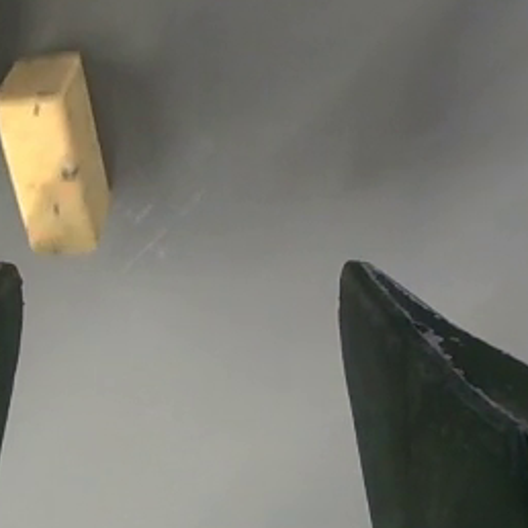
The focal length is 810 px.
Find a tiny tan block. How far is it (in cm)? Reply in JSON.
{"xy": [41, 105], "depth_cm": 13.8}
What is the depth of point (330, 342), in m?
0.187
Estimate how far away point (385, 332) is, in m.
0.114
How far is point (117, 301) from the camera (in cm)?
18.4
